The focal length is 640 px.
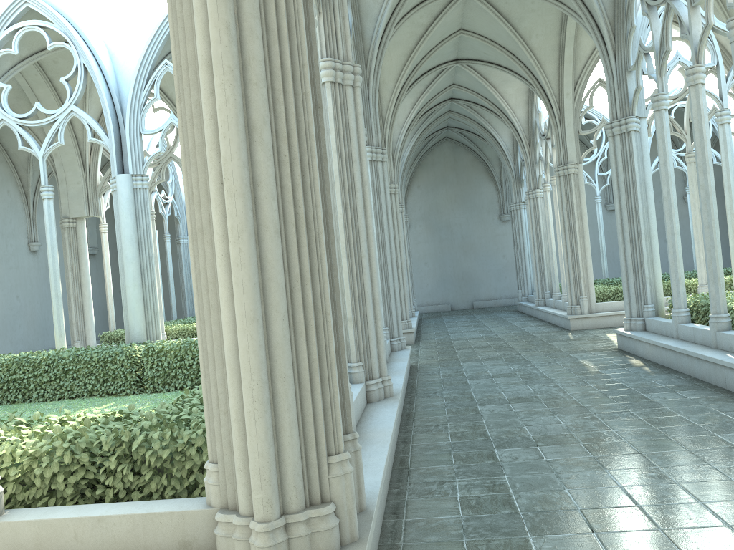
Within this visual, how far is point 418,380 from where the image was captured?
10147 mm

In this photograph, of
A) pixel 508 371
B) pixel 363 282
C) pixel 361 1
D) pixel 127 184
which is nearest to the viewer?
pixel 363 282

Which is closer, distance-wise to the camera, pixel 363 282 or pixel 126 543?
pixel 126 543

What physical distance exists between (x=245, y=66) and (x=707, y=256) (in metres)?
7.34

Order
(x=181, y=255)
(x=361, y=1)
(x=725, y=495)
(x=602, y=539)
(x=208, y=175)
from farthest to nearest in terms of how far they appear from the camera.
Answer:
(x=181, y=255) > (x=361, y=1) > (x=725, y=495) > (x=602, y=539) > (x=208, y=175)

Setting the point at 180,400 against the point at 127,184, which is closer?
the point at 180,400

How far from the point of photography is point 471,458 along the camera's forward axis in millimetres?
5641

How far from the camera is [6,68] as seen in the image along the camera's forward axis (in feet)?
43.0

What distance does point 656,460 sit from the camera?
5.11 m

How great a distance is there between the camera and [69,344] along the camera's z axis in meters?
23.7

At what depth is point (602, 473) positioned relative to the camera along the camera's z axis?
4.92m

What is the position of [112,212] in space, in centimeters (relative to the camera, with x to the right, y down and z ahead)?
(-1121, -276, 2798)

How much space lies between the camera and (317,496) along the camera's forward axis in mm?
3119

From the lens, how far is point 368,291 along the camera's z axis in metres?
6.95

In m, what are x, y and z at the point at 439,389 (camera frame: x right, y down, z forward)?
(1.05, 1.66, 9.21)

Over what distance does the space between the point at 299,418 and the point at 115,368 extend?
893 centimetres

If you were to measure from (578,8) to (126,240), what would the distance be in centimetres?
923

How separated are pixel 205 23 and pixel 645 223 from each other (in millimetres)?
9718

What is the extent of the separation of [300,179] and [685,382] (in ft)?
22.5

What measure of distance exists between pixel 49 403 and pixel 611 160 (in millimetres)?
10659

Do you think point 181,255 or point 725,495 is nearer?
point 725,495

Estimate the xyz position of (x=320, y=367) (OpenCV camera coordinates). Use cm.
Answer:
(-23, 47, 319)

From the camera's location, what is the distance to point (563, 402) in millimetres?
7597
